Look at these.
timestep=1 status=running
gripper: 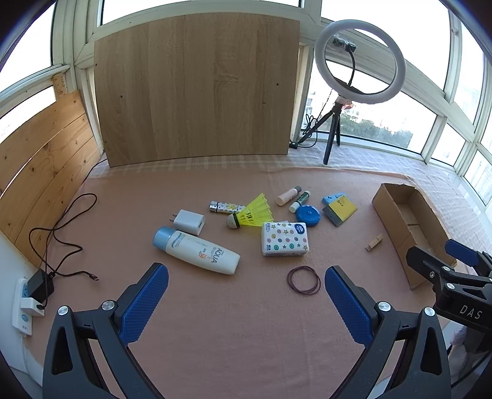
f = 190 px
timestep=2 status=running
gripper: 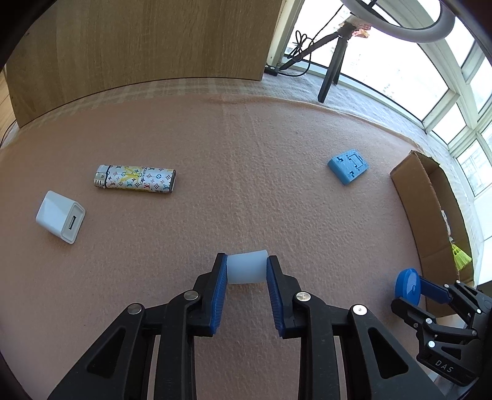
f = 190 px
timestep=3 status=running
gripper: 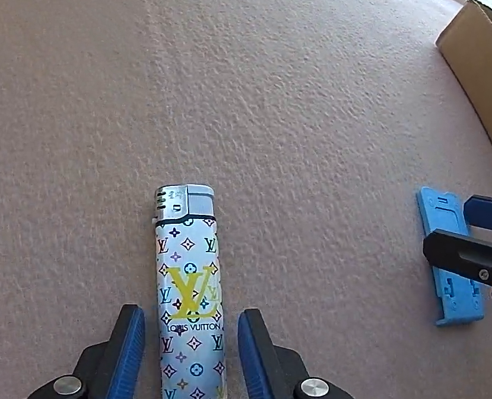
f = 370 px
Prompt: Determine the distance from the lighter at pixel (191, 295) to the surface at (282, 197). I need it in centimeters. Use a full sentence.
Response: The real-world distance between the lighter at pixel (191, 295) and the surface at (282, 197) is approximately 6 cm.

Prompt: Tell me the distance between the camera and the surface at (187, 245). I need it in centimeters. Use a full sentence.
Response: From where the picture was taken, the surface at (187, 245) is about 13 cm away.

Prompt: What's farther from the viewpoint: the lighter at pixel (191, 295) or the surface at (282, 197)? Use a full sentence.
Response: Of the two, the lighter at pixel (191, 295) and the surface at (282, 197), the farther is the surface at (282, 197).

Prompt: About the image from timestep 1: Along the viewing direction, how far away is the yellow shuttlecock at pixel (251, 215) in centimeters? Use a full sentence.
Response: From where the picture was taken, the yellow shuttlecock at pixel (251, 215) is about 33 cm away.

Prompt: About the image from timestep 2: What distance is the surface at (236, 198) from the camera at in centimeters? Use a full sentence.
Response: Along the camera's viewing axis, the surface at (236, 198) is 17 cm out.

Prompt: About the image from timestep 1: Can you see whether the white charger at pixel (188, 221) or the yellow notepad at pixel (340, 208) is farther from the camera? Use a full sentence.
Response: Of the pair the white charger at pixel (188, 221) and the yellow notepad at pixel (340, 208), the one farther out is the yellow notepad.

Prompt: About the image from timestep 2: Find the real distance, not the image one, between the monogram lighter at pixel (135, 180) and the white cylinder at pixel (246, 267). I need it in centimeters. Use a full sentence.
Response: As the crow flies, the monogram lighter at pixel (135, 180) to the white cylinder at pixel (246, 267) is 12 cm.

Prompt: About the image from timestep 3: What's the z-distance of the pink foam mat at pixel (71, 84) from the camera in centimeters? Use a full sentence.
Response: Looking through the camera, the pink foam mat at pixel (71, 84) is about 16 cm away.

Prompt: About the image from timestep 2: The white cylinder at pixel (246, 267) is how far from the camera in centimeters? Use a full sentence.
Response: Along the camera's viewing axis, the white cylinder at pixel (246, 267) is 12 cm out.

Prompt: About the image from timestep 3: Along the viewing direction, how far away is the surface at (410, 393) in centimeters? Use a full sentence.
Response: Looking through the camera, the surface at (410, 393) is about 14 cm away.

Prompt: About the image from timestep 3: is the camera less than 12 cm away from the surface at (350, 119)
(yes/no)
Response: No

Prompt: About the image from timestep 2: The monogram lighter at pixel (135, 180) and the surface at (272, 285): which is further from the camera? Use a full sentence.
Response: Seen from the camera, of the monogram lighter at pixel (135, 180) and the surface at (272, 285) the further one is the monogram lighter at pixel (135, 180).

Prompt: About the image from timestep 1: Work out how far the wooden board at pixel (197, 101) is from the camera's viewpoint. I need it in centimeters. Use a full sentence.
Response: The camera depth at the wooden board at pixel (197, 101) is 42 cm.

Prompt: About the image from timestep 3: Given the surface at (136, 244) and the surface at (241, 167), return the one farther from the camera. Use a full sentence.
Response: For the surface at (136, 244) versus the surface at (241, 167), the deeper object is the surface at (241, 167).

